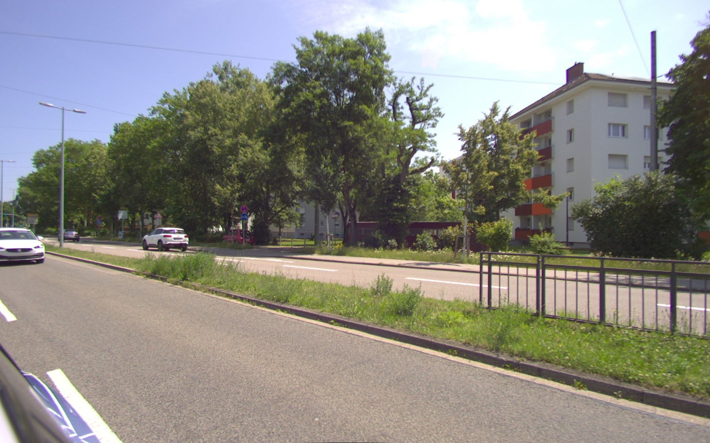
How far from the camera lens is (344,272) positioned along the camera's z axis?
40.6 feet

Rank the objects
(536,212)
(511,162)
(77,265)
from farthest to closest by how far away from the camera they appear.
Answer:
(536,212) > (511,162) > (77,265)

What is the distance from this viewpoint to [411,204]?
29655 mm

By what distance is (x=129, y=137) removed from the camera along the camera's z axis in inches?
1745

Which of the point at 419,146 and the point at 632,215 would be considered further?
the point at 419,146

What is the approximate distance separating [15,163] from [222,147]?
2680cm

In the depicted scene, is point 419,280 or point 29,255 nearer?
point 419,280

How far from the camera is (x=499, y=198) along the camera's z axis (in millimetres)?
25590

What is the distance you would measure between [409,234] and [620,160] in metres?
20.9

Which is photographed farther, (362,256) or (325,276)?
(362,256)

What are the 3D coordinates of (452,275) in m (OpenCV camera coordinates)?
(3.42, 1.78, 12.30)

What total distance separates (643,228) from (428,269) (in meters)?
9.83

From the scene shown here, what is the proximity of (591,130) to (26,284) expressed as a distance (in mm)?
37805

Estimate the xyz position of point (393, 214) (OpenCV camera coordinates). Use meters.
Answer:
(3.15, -0.39, 26.54)

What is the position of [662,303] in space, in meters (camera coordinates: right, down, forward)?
(6.18, 1.60, 7.29)

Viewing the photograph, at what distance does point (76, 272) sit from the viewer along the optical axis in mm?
12100

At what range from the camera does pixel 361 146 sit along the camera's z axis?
3060 cm

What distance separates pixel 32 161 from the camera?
246 ft

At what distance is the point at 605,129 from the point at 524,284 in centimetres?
2943

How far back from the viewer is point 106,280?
10321 millimetres

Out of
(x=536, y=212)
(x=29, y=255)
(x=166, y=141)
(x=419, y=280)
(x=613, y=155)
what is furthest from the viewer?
(x=166, y=141)

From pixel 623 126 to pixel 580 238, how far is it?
10369mm

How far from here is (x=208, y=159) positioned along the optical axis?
140ft
